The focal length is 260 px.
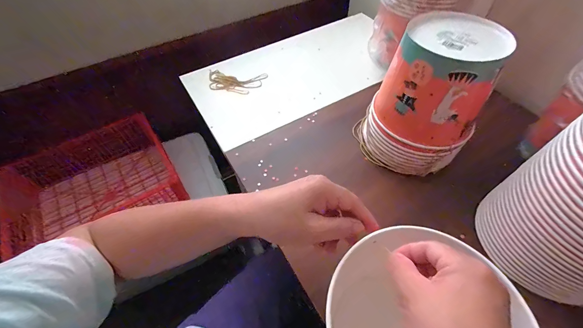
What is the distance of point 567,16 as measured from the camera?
474 mm

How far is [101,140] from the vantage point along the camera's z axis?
585 millimetres

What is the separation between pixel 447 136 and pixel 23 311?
0.498 meters

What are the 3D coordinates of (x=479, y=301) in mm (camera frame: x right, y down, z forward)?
(119, 87, 166)

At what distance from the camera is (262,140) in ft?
1.682

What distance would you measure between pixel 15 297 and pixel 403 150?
18.60 inches

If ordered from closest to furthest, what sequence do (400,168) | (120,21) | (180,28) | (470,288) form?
(470,288)
(400,168)
(120,21)
(180,28)

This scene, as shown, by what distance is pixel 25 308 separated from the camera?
207mm

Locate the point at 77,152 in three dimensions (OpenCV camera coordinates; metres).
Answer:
(-0.464, -0.025, 0.569)

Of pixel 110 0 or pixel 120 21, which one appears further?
pixel 120 21

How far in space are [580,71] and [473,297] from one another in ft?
1.375

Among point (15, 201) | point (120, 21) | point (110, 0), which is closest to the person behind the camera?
point (15, 201)

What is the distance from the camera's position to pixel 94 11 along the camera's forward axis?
2.486 ft

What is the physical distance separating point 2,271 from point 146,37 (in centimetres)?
86.7

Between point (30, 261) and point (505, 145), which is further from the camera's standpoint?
point (505, 145)

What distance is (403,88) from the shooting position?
14.67 inches

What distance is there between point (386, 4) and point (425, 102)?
293mm

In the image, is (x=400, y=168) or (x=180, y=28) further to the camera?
(x=180, y=28)

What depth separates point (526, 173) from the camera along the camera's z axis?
13.02 inches

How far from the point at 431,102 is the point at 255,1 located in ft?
3.014

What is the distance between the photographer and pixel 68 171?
1.926 feet

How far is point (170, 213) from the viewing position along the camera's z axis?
0.287 meters

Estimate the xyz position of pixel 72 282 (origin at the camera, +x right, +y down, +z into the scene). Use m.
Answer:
(-0.198, 0.107, 0.238)
